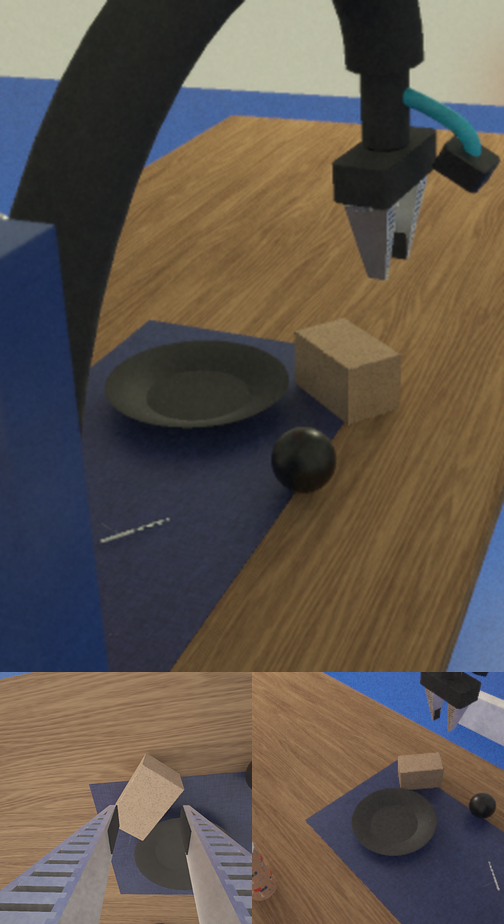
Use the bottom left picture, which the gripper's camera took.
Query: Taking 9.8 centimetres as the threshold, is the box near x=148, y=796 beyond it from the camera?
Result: yes
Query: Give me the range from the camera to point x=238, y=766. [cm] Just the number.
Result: 21.8
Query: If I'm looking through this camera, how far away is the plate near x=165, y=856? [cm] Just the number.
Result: 31.2
